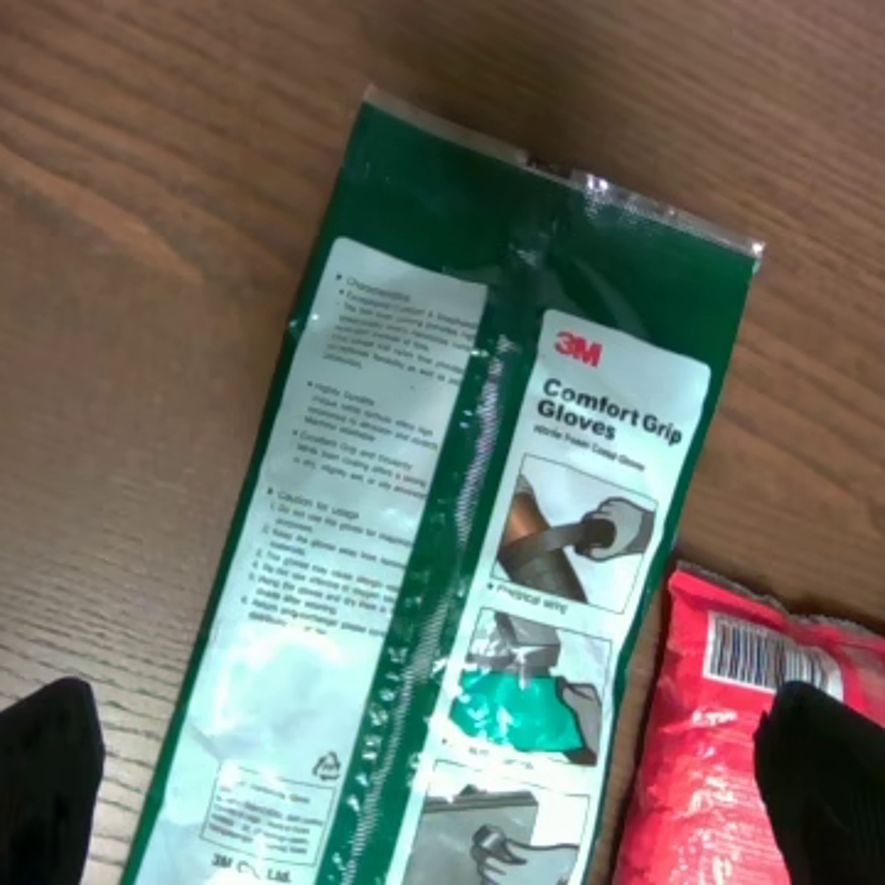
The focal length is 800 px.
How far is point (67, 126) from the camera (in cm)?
24.1
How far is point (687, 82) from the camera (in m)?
0.279
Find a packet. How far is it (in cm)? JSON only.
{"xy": [512, 323], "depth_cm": 24.9}
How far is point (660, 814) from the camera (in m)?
0.244
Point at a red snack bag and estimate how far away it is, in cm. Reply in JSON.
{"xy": [738, 650], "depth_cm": 24.4}
